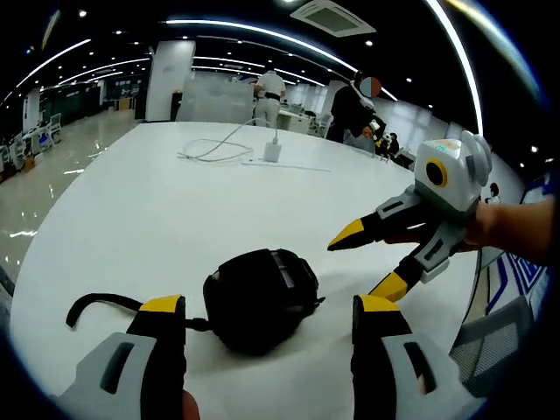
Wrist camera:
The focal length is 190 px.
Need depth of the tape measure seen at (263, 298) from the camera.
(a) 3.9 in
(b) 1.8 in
a
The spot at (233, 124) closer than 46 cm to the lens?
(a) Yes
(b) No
b
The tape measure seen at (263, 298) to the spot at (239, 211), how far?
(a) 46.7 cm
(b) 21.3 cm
b
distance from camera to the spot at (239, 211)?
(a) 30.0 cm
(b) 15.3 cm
a
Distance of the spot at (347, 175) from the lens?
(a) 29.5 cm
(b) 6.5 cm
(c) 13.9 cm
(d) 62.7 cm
d
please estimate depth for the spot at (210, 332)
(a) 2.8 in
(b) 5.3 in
b
